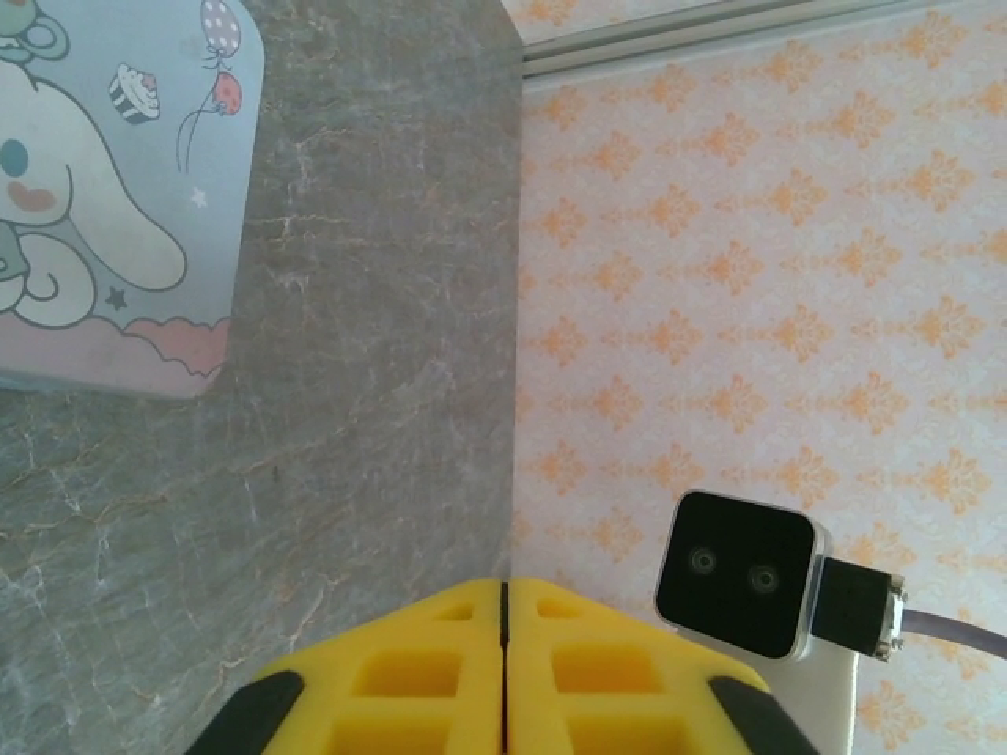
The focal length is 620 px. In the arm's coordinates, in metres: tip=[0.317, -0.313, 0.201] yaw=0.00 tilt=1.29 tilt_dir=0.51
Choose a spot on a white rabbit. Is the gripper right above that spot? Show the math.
White rabbit: at (57, 169)
Going straight down, the gripper lands: left of the image
Error right in the image ≈ 0.009 m
Error up in the image ≈ 0.087 m
Image right, in the arm's axes = (cos(yaw), sin(yaw)) = (cos(0.00), sin(0.00)) = (1.000, 0.000)
Image up, in the arm's axes = (-sin(yaw), cos(yaw)) = (0.000, 1.000)
Move = error right × image right + error up × image up = 0.009 × (1.000, 0.000) + 0.087 × (0.000, 1.000) = (0.009, 0.087) m
New position = tip + move = (0.317, -0.313) + (0.009, 0.087) = (0.326, -0.226) m
Distance to move = √(0.009² + 0.087²) = 0.087 m
Lined up (within 0.02 m)? 0.087 ≥ 0.02, so no
